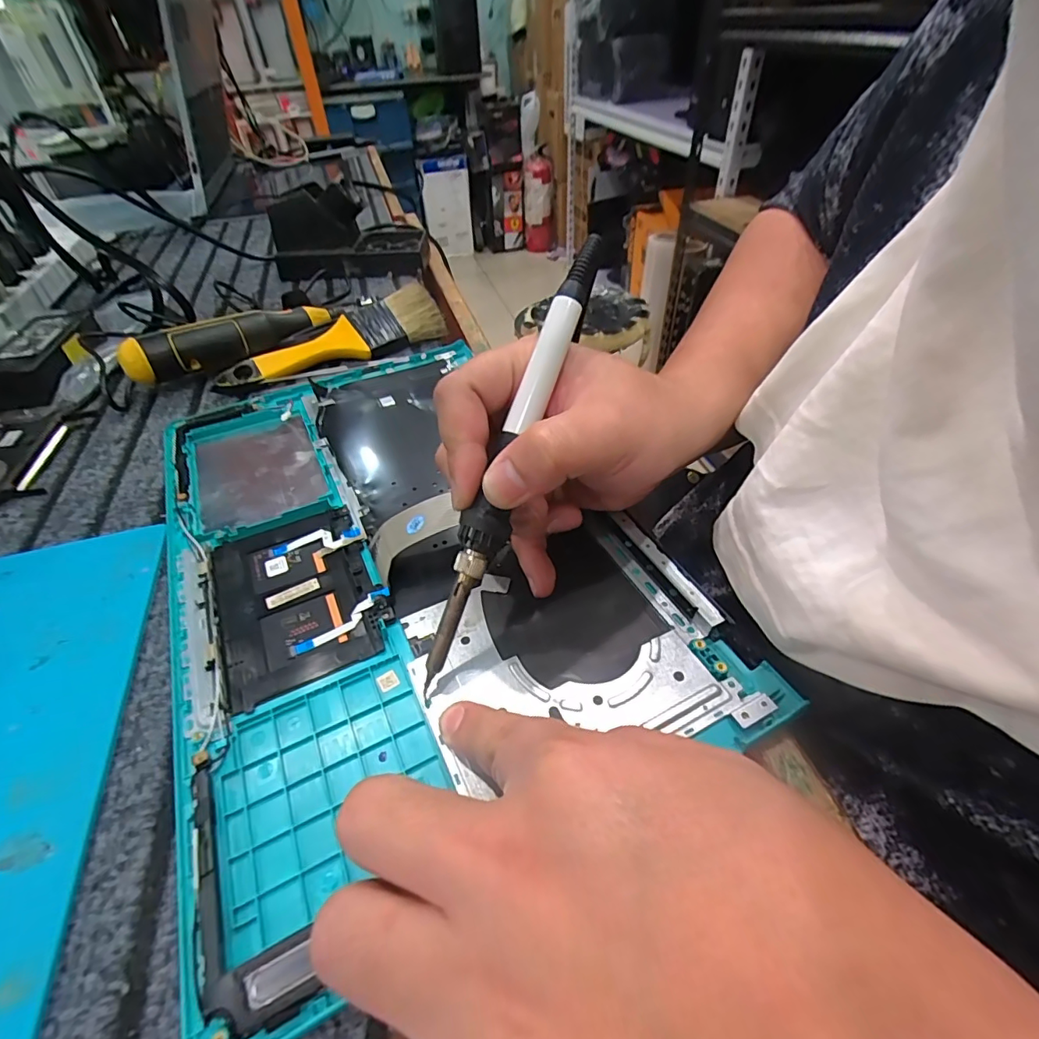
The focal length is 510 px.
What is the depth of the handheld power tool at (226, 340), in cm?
42.2
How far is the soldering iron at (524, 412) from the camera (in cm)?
21.3
